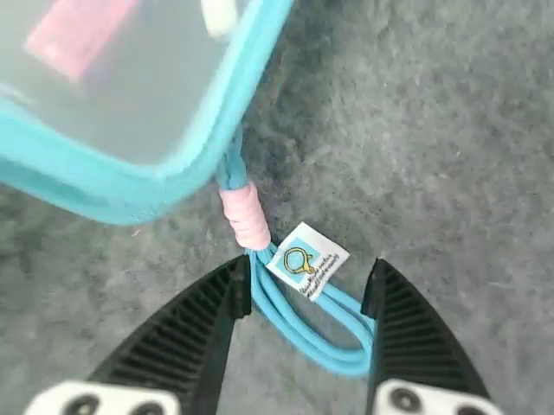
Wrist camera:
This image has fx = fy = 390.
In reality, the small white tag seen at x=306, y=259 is 29 millimetres wide.
